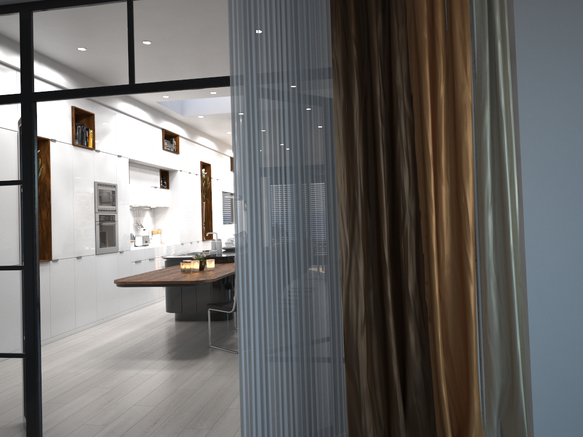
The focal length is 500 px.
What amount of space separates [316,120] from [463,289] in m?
1.05

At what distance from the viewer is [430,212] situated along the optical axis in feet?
7.45

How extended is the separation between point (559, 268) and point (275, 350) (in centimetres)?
139

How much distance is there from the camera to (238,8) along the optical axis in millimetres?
2572

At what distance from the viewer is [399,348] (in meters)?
2.34

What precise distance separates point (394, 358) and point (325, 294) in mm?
431

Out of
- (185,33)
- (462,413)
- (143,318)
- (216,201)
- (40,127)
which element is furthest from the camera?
(216,201)

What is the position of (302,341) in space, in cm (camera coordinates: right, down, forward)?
(5, 67, 248)

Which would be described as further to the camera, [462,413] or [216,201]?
[216,201]

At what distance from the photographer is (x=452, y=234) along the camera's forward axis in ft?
7.58

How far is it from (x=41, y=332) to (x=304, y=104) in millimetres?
4757

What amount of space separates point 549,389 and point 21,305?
9.50 feet

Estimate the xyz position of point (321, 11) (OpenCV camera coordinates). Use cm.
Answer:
(15, -96, 249)

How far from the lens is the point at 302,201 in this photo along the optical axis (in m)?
2.50

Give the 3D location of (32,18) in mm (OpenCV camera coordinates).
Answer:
(-1567, -1132, 3057)

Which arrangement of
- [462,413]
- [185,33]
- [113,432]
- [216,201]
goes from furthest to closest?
[216,201]
[113,432]
[185,33]
[462,413]

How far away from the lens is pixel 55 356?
17.2 ft

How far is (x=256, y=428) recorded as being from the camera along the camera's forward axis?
249 centimetres

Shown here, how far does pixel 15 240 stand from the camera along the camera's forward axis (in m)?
3.04

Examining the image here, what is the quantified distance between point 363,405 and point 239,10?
200 cm

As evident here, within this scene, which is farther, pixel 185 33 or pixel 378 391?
pixel 185 33

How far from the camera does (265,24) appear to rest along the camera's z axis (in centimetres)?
255

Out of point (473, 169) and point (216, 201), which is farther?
point (216, 201)
